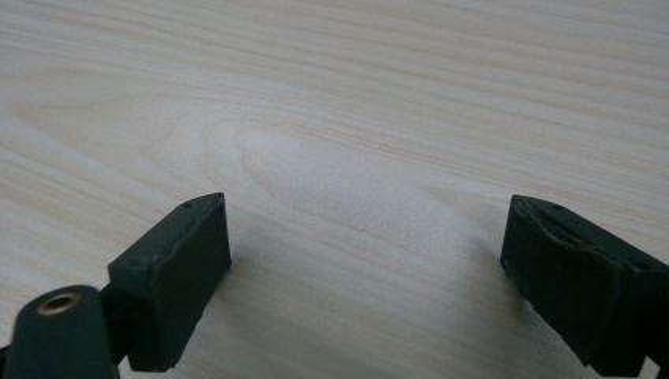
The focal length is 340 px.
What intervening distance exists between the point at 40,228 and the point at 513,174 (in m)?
0.16

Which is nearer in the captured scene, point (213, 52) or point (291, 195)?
point (291, 195)

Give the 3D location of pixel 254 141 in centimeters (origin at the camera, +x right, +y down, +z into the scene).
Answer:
(-2.8, -1.7, 12.4)

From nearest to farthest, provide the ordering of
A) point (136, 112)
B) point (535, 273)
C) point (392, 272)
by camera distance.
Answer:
point (535, 273) → point (392, 272) → point (136, 112)

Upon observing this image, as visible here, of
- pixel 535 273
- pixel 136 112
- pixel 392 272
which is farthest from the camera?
pixel 136 112

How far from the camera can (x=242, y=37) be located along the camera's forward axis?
15.1 centimetres

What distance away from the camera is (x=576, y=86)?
0.447 ft

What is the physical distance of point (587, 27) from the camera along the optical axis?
15.3cm

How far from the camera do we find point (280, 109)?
0.13 metres

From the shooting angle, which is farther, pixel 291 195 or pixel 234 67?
pixel 234 67

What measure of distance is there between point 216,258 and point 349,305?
0.04 m

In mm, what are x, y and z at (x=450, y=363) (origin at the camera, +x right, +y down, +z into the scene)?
(31, 46, 90)

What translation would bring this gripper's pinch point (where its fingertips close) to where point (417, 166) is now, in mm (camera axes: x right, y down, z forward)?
(20, -14, 6)

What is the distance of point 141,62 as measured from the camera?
0.14m

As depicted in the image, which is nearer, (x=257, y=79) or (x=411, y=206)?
(x=411, y=206)

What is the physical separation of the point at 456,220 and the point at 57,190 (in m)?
0.13

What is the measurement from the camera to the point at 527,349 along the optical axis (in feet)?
0.30

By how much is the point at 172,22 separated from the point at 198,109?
5.6cm

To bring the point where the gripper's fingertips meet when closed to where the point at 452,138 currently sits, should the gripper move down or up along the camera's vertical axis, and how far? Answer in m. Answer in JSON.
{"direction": "up", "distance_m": 0.025}

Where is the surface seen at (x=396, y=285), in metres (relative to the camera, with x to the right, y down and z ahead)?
(0.018, 0.028, 0.100)

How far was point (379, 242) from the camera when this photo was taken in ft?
0.35

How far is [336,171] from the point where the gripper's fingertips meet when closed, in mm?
16

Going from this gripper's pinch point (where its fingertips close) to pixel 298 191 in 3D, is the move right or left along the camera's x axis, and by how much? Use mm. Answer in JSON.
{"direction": "left", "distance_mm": 20}

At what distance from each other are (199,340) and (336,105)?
0.299 feet

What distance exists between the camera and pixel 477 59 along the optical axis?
0.14m

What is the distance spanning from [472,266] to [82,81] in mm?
162

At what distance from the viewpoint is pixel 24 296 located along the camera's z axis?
9.8cm
